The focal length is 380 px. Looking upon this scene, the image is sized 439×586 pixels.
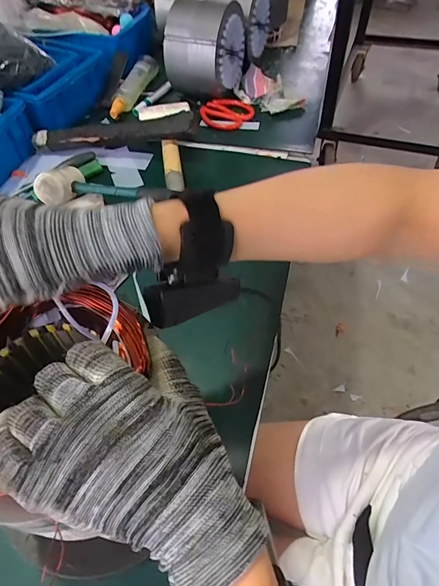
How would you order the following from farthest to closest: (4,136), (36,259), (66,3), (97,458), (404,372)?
(404,372) → (66,3) → (4,136) → (36,259) → (97,458)

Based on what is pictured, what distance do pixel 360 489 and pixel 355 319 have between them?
0.876m

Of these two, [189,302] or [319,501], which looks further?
[319,501]

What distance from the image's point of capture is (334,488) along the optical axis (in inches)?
19.27

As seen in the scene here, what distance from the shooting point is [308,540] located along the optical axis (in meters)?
0.502

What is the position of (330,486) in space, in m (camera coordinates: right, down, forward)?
(0.144, 0.250, 0.492)

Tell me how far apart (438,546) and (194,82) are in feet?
2.454

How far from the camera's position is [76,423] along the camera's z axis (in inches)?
6.97

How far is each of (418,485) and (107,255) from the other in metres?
0.389

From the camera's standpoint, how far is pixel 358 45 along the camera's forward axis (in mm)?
1744

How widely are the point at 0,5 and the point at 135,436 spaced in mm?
915

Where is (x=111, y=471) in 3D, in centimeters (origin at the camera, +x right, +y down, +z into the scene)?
(-5.0, 8.2, 17.6)

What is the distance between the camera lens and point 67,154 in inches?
25.51

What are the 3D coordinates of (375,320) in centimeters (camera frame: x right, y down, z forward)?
(52.0, 9.0, 126.8)

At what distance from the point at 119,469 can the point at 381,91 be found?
2.710 m

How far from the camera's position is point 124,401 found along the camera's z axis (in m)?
0.183

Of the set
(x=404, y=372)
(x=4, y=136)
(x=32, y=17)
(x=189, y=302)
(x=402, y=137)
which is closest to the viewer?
(x=189, y=302)

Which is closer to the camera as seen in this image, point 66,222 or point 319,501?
point 66,222

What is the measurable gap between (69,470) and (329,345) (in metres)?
1.142

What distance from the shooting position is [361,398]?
3.703ft

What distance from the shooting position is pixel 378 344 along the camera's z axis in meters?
1.229

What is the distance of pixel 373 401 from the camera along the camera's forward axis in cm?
111.7

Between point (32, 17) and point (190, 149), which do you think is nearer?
point (190, 149)
